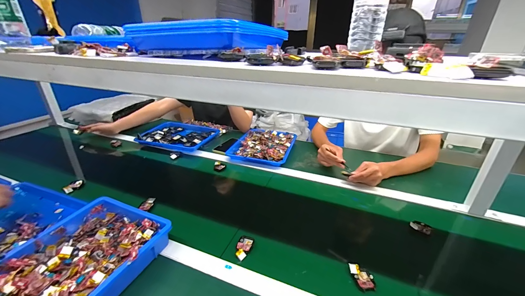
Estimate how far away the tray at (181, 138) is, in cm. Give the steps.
Edge pixels: (134, 139), (219, 131)
True size ≈ 41.5 cm
Size in pixels = √((219 - 134)² + (139 - 131)²) = 85 px
Focal length ≈ 230 px
Depth = focal length · true size / size in pixels = 230 · 41.5 / 85 = 112.3 cm
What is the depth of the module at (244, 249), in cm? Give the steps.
Edge pixels: (251, 237), (239, 260)
True size ≈ 6.2 cm
Size in pixels = √((251 - 239)² + (260 - 237)²) = 26 px
Depth = focal length · true size / size in pixels = 230 · 6.2 / 26 = 54.8 cm
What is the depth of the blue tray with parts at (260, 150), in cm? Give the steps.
Edge pixels: (230, 146), (288, 156)
True size ≈ 26.4 cm
Size in pixels = √((288 - 230)² + (156 - 146)²) = 59 px
Depth = focal length · true size / size in pixels = 230 · 26.4 / 59 = 102.9 cm
